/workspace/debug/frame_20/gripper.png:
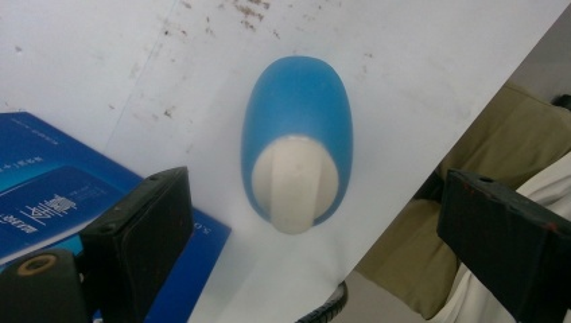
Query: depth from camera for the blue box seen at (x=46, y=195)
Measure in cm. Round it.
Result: 21
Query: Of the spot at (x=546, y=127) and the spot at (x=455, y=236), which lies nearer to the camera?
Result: spot at (x=455, y=236)
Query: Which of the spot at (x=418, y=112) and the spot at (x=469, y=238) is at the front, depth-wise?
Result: spot at (x=469, y=238)
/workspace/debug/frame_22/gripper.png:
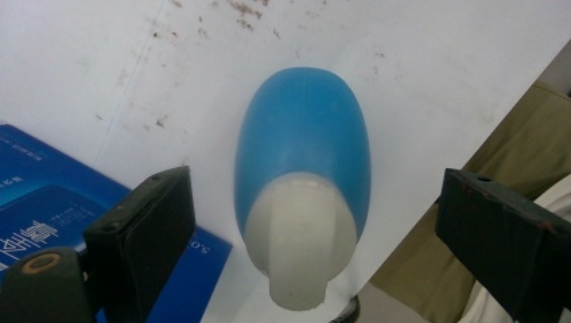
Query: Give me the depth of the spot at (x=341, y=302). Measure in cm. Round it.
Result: 31
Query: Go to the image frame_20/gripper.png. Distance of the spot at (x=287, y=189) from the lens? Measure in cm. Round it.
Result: 10
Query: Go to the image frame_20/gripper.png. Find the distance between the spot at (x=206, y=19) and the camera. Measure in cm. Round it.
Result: 27
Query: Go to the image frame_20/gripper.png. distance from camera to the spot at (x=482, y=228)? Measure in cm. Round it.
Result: 8
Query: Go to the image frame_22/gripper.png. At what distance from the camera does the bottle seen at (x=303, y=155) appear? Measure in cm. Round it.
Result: 9
